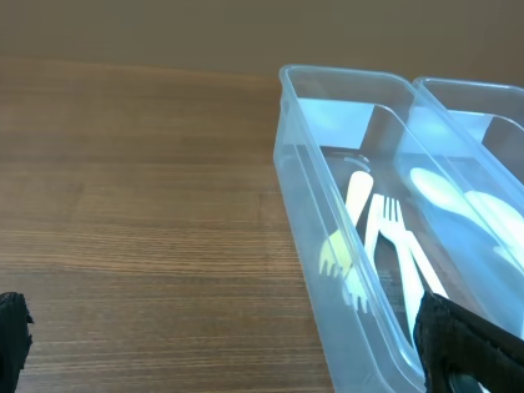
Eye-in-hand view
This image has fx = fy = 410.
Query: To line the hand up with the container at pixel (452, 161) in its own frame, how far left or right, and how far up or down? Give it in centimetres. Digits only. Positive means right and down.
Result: (19.1, 7.0)
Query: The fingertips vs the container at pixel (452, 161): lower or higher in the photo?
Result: lower
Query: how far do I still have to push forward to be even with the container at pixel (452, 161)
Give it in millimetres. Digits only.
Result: 235
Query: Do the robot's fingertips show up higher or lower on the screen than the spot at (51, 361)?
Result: higher
